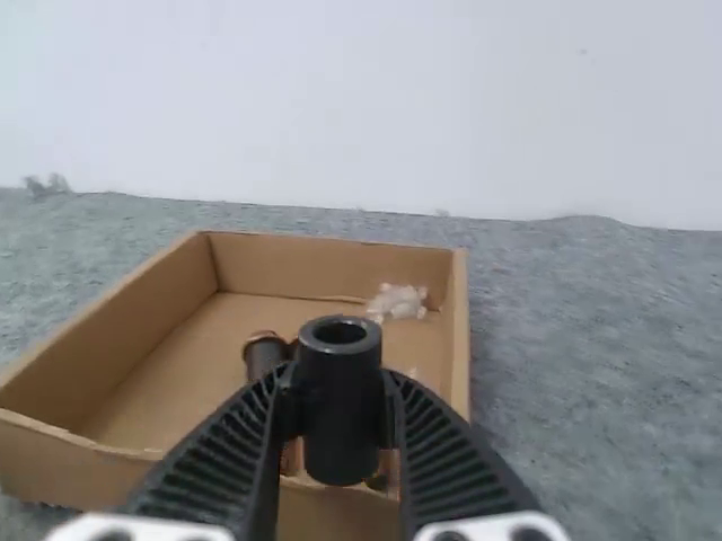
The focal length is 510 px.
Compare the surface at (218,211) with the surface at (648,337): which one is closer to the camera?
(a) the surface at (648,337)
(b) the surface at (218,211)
a

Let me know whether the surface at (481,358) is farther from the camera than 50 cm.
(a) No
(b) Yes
a

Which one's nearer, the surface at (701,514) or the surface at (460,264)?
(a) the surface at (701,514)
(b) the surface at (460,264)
a

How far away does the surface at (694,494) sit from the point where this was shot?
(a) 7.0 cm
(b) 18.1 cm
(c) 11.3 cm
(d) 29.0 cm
b

